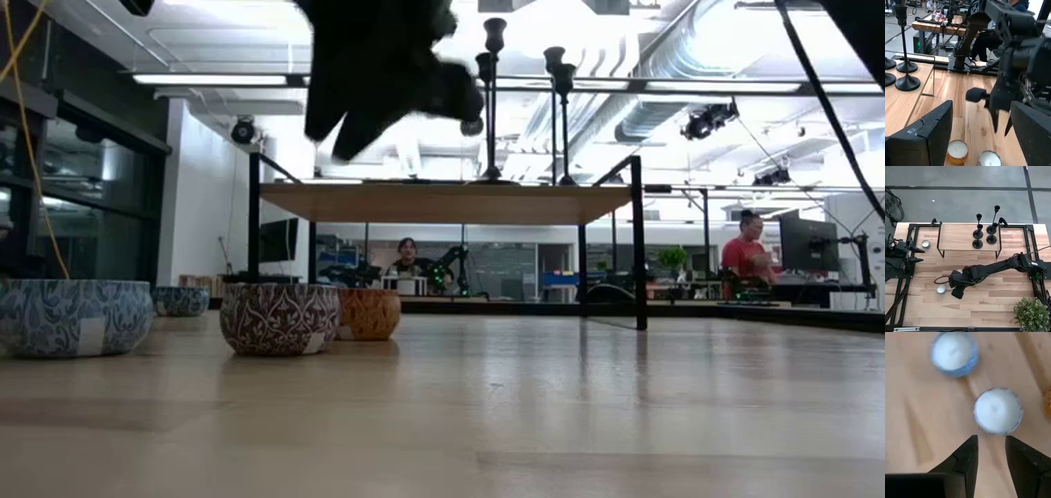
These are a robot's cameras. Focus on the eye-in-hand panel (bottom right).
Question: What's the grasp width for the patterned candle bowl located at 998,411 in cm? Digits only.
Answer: 6.1

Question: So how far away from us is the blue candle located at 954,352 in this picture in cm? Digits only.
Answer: 19.4

